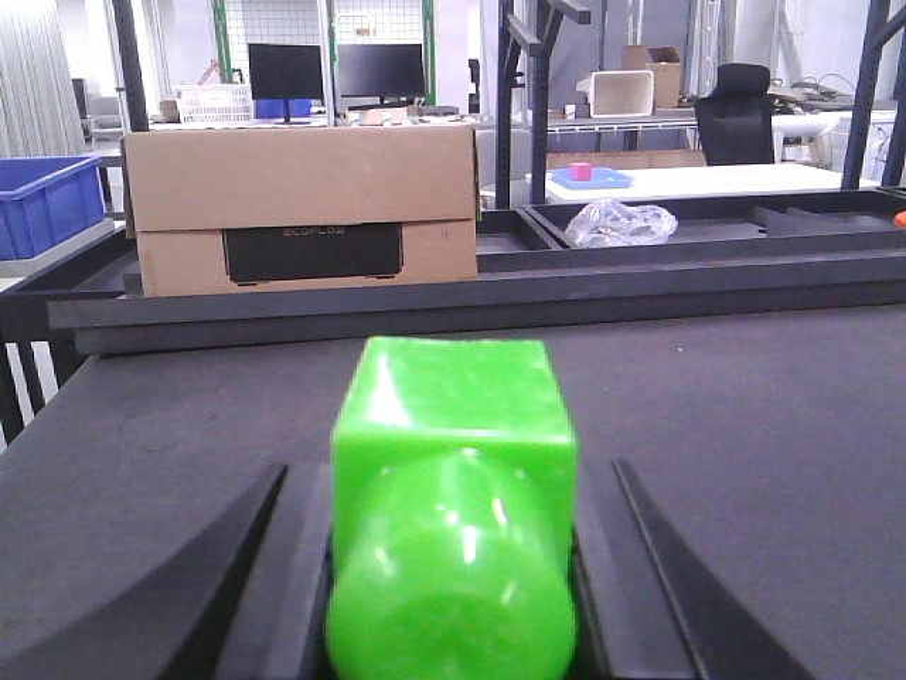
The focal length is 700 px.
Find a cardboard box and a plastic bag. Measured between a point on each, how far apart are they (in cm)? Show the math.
Cardboard box: at (265, 208), depth ≈ 93.2 cm
Plastic bag: at (605, 223), depth ≈ 173.1 cm
Offset across the image ≈ 64.7 cm
Depth offset = 173.1 − 93.2 = 79.9 cm
Straight-line distance = √(offset across the image² + depth offset²) = √(64.7² + 79.9²) = 102.8 cm
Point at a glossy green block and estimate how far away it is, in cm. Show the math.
Position in the image: (455, 439)
Opposite edges: (334, 508), (572, 510)
Apparent size = √((572 − 334)² + (510 − 508)²) = 238 px
Physical size ≈ 3.0 cm
Distance = focal length × physical size ÷ apparent size = 700 × 3.0 ÷ 238 = 8.8 cm
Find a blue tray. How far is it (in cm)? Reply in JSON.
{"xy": [605, 177], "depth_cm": 232.8}
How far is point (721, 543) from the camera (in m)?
0.567
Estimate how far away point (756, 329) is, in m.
0.982
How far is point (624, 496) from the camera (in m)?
0.101
